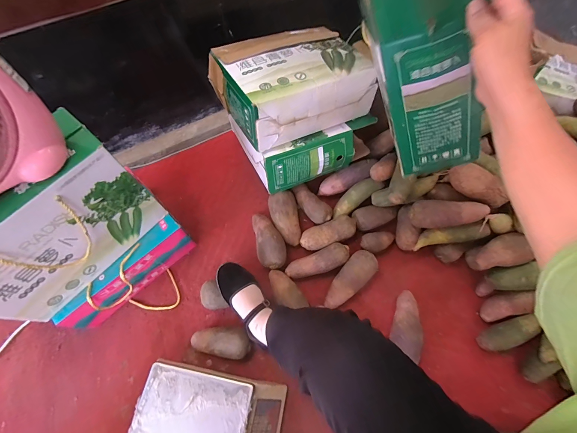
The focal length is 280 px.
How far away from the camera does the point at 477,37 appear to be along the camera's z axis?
31.6 centimetres

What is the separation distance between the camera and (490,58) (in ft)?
1.011

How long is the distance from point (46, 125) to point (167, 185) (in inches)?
18.43

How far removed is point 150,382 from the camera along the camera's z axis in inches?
23.54

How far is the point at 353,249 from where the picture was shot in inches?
33.65

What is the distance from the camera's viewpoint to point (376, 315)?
0.750 m

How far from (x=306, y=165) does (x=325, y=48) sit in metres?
0.307

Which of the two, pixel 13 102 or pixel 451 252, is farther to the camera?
pixel 451 252

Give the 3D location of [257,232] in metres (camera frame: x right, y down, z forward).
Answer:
(-0.088, 0.045, 0.795)

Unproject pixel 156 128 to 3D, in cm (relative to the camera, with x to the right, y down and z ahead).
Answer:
(-43.8, -29.2, 92.3)

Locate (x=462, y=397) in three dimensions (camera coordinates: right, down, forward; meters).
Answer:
(0.431, 0.448, 0.689)

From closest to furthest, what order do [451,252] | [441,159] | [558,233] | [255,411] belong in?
[558,233], [441,159], [255,411], [451,252]

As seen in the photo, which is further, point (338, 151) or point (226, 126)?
point (226, 126)

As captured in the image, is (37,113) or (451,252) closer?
(37,113)

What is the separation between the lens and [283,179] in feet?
2.566

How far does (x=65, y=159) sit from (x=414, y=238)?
0.801 meters

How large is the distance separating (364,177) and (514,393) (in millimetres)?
641

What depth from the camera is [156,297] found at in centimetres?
77.2

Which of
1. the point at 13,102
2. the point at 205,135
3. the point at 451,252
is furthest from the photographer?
the point at 205,135

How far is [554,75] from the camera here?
0.947 meters

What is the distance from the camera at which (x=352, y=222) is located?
803mm

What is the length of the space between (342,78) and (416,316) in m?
0.614

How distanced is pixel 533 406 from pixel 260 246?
0.745m
